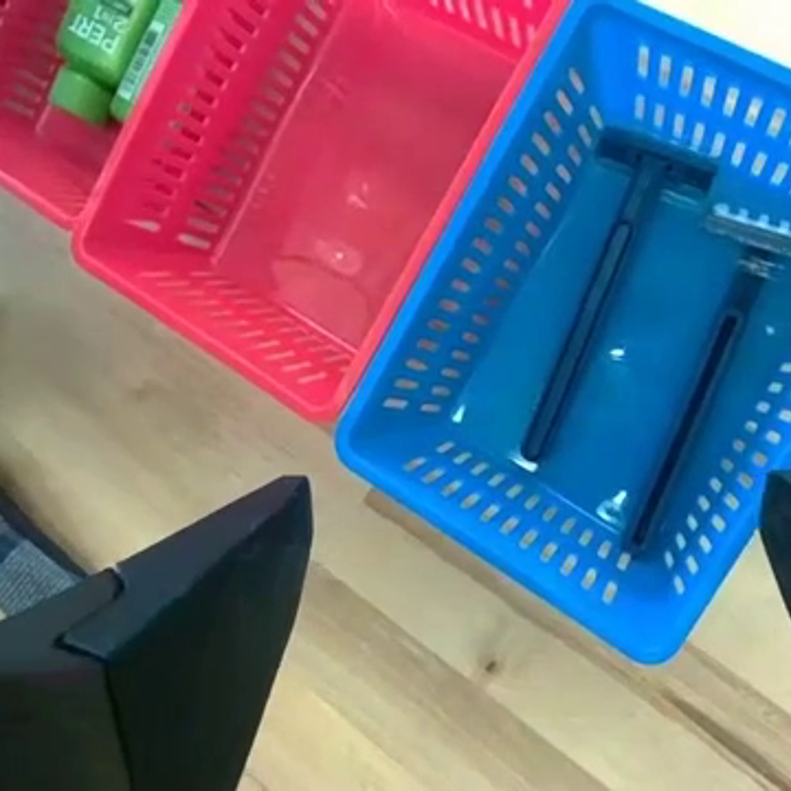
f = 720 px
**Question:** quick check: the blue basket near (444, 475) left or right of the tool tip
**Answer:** left

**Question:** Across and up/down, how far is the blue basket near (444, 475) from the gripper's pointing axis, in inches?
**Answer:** left by 0.9 in and down by 1.9 in

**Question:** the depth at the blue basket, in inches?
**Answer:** ~8.9 in

